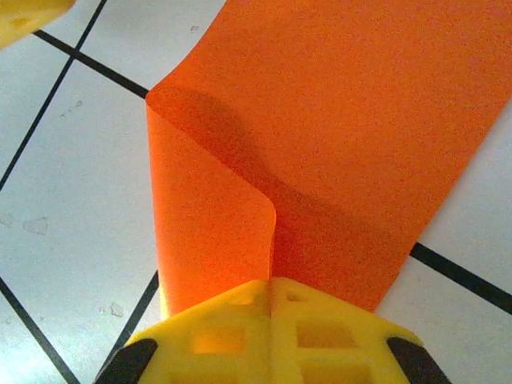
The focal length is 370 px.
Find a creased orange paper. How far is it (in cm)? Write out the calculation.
Pixel: (353, 72)
Opposite edges: (149, 123), (491, 123)
Apparent size = 491 - 149 = 342 px
Real size ≈ 10.9 cm
Distance = focal length * real size / apparent size = 370 * 10.9 / 342 = 11.8 cm
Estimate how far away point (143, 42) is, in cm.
15.2
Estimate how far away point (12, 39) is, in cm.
9.3
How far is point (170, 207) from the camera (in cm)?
12.5
